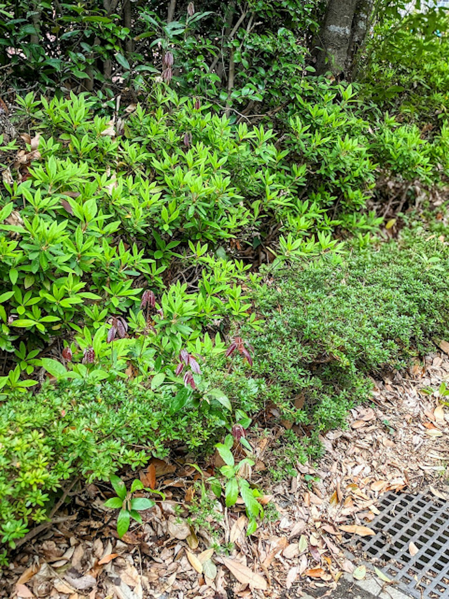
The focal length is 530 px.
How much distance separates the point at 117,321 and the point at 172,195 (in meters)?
1.14

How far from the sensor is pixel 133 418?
2.05m

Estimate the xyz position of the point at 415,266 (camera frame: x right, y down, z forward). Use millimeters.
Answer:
(1411, -247, 3891)

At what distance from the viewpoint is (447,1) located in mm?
4801

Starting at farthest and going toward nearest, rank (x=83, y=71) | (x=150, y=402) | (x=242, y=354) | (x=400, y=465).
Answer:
(x=83, y=71)
(x=400, y=465)
(x=242, y=354)
(x=150, y=402)

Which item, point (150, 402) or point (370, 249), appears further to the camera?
point (370, 249)

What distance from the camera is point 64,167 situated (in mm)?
2789

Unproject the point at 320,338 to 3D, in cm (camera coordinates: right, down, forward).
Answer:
(52, 21, 287)

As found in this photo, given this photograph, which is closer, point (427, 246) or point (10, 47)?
point (10, 47)

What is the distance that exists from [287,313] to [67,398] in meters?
1.44

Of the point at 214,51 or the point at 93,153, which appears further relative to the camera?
the point at 214,51

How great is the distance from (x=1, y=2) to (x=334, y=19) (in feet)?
9.09

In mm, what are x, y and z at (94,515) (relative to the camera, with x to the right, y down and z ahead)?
(-569, 943, 2301)

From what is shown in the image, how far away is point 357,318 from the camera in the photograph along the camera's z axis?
10.3ft

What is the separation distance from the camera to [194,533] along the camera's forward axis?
2.36m

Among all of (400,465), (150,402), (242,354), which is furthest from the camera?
(400,465)

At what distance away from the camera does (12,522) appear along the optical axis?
1718mm

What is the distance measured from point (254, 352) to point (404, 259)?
1.80m

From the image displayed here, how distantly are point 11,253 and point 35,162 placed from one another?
0.77 meters

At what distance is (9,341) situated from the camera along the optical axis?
91.7 inches

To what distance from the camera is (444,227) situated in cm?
498

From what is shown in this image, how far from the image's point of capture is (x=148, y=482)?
95.7 inches

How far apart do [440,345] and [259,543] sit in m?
2.25
